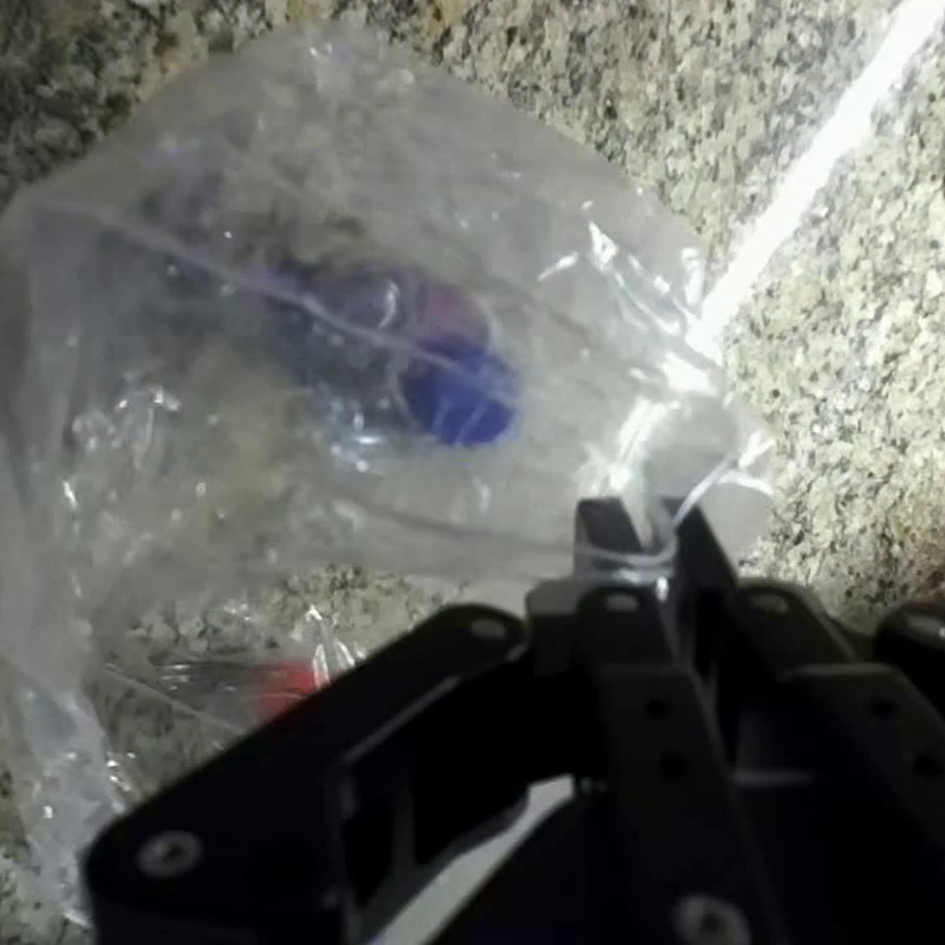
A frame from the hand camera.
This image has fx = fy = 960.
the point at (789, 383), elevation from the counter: 0.0 centimetres
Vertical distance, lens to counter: 40.6 centimetres
